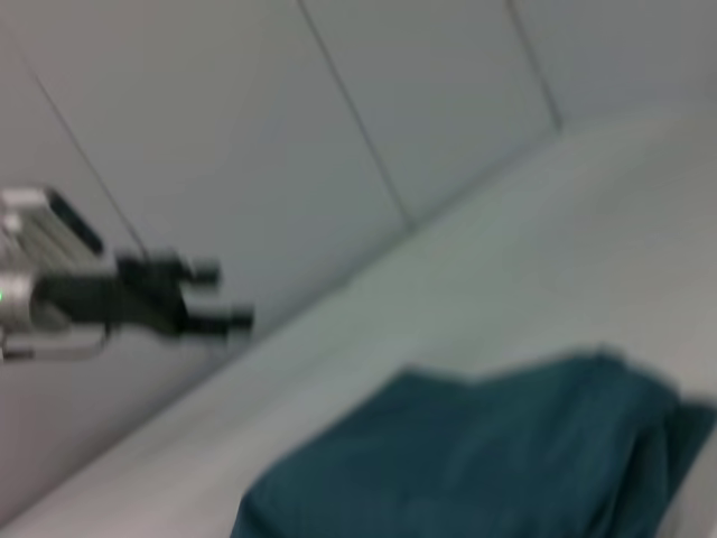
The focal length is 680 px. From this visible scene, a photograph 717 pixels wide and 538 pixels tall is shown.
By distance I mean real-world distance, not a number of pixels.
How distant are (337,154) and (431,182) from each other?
18.1 cm

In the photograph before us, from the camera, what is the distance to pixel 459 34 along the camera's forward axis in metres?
1.199

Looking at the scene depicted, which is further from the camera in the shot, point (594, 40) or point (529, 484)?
point (594, 40)

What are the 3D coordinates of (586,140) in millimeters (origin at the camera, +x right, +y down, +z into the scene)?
(347, -206, 1073)

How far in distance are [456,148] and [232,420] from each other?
0.672m

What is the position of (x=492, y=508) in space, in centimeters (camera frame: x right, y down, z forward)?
(7.4, 13.9, 40.0)

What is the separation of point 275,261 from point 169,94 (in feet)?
0.924

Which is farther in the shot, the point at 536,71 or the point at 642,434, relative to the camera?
the point at 536,71

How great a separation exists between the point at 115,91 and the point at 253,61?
20.7 cm

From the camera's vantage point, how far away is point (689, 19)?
1.051m

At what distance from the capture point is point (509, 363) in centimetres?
54.3

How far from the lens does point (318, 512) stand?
475mm

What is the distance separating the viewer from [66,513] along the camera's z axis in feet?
2.357

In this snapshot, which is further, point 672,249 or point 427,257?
point 427,257

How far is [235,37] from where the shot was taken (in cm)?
101.4

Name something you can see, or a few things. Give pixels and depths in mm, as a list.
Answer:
- pale panelled wall [337,112]: 1086 mm

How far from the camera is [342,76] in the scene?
43.00 inches

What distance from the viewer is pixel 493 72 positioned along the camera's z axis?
1.232 metres
